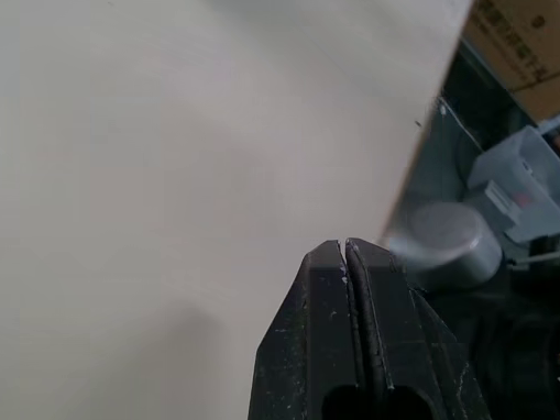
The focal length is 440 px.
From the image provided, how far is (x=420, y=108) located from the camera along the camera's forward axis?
0.212 metres

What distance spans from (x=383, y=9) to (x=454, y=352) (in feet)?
0.695

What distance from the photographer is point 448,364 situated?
2.40 inches

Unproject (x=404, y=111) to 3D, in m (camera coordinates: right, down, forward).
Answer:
(0.059, -0.047, 0.204)

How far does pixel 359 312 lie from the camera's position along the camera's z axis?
71 millimetres

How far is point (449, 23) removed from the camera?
0.262m

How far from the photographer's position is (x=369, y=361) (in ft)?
0.205

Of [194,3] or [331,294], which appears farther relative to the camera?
[194,3]

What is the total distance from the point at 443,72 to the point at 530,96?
1202 mm

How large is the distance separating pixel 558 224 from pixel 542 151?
8.91 inches

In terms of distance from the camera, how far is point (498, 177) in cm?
118.8

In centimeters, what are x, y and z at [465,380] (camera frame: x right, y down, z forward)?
(2.6, 2.4, 5.9)

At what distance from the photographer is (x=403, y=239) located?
352mm

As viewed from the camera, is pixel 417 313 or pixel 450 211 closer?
pixel 417 313

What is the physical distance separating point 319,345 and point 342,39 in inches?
6.79

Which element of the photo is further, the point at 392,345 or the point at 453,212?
the point at 453,212

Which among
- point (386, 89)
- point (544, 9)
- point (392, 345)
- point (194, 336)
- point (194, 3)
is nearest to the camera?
point (392, 345)

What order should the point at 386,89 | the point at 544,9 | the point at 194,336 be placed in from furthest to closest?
the point at 544,9 → the point at 386,89 → the point at 194,336

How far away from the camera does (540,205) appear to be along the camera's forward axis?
1.165 m

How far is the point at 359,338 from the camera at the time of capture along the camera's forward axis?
6.6 cm

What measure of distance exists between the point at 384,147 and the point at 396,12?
0.315 ft

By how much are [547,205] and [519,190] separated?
0.270 feet

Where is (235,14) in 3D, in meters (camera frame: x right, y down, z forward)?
(-0.017, -0.077, 0.173)
